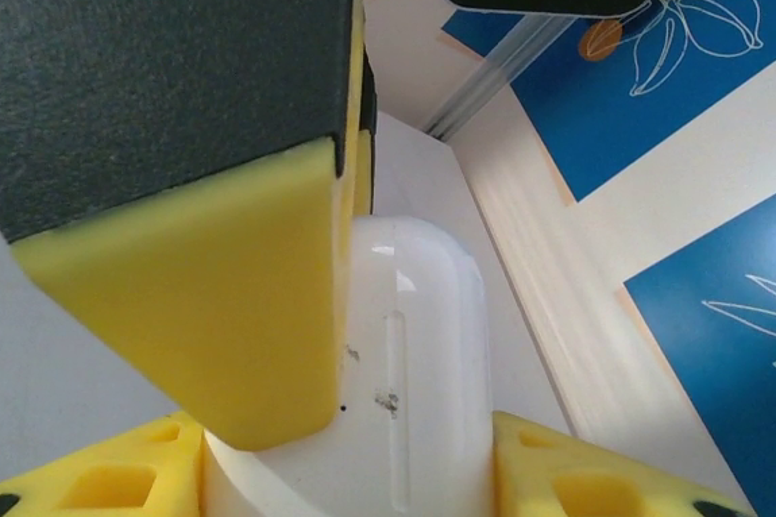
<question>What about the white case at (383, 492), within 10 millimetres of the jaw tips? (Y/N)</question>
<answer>N</answer>
